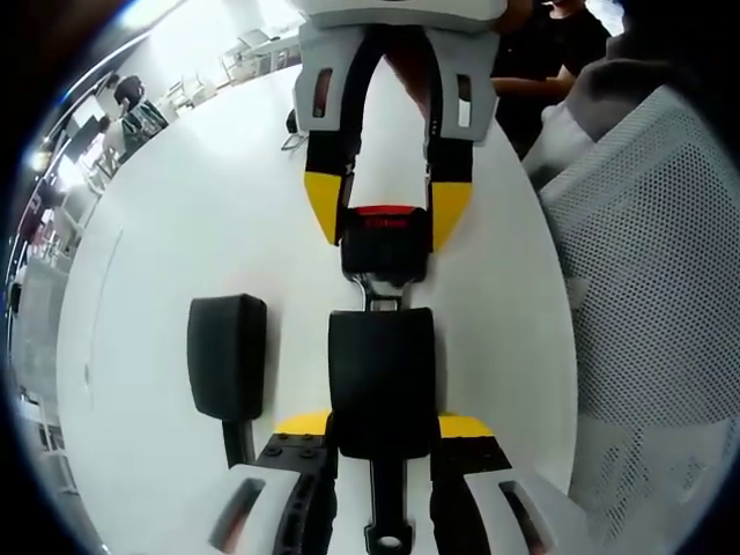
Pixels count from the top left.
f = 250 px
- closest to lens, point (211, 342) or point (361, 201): point (211, 342)
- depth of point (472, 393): 0.12 m
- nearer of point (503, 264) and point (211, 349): point (211, 349)
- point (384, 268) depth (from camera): 0.13 m
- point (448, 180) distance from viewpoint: 0.11 m
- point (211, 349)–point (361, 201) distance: 0.14 m
